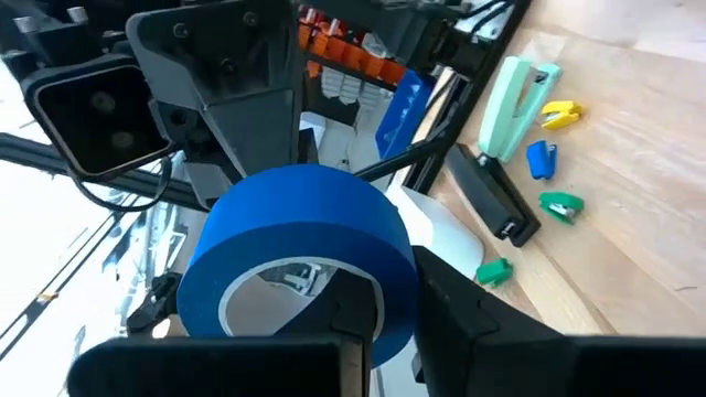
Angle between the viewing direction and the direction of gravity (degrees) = 75
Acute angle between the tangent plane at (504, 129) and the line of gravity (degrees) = 6
